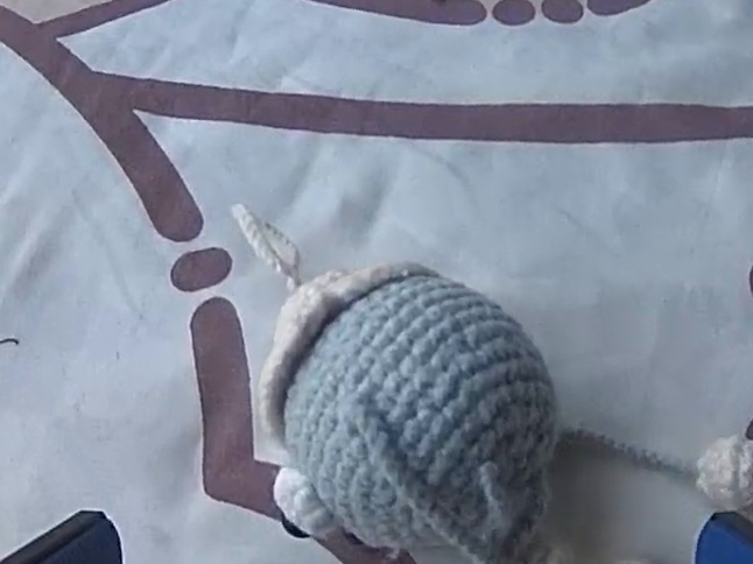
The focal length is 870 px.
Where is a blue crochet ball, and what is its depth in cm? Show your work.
Pixel: (420, 416)
Edge pixels: (392, 548), (454, 282)
Apparent size = sqrt((454 - 392)^2 + (548 - 282)^2) = 273 px
Real size: about 4.9 cm
Distance = focal length * real size / apparent size = 870 * 4.9 / 273 = 15.6 cm
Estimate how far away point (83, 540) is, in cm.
12.2
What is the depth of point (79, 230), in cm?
22.0
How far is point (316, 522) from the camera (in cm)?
15.7
